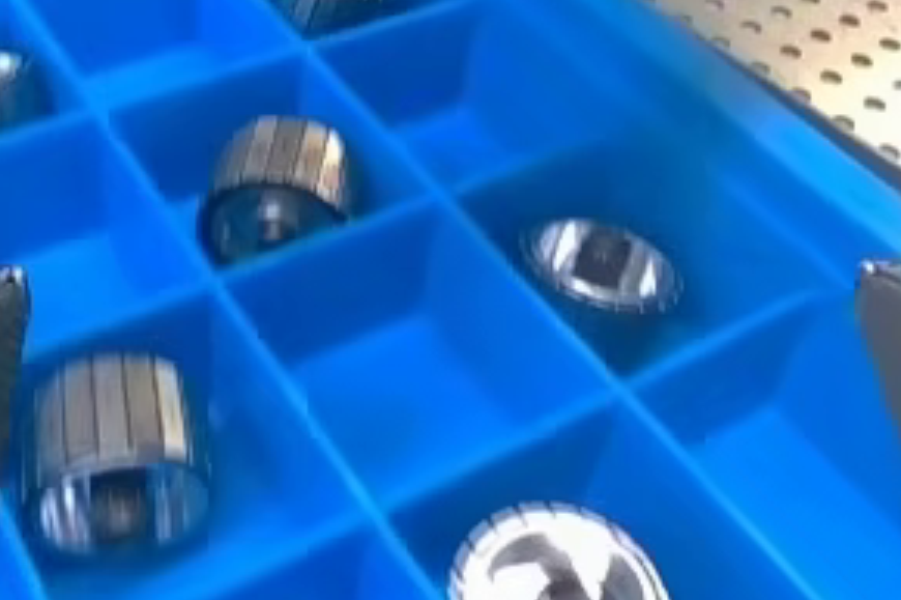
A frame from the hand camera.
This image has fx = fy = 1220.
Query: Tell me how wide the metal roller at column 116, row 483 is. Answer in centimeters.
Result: around 3 centimeters
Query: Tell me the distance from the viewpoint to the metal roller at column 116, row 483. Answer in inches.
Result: around 9 inches
